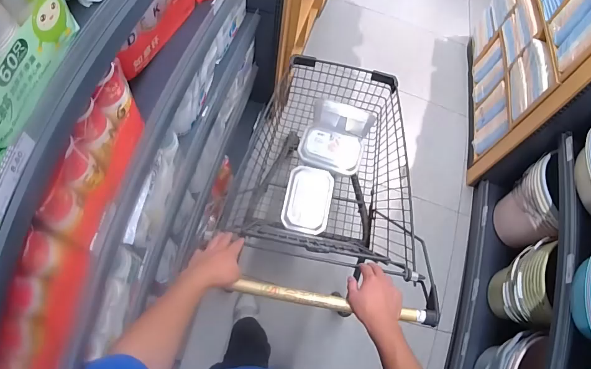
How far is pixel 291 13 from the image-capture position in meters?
1.38

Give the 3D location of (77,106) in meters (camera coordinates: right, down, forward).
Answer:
(-0.288, -0.109, 0.443)

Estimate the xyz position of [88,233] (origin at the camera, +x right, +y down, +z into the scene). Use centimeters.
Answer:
(-36.0, 7.9, 59.3)

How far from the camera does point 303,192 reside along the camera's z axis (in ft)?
4.17

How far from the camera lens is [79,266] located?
1.881 ft

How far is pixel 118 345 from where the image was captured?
1.469 feet

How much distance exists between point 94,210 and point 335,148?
0.91 metres

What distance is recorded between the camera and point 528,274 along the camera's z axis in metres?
1.26

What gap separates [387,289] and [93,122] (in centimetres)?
59.8

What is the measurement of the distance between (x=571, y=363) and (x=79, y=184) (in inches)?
60.21

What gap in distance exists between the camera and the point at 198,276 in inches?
23.84

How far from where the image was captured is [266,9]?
1.29m

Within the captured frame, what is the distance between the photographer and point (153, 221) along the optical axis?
3.013ft

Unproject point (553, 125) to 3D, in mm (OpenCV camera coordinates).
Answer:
(1075, -269, 1327)

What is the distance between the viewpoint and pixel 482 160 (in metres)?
1.85

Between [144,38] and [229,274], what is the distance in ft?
1.69
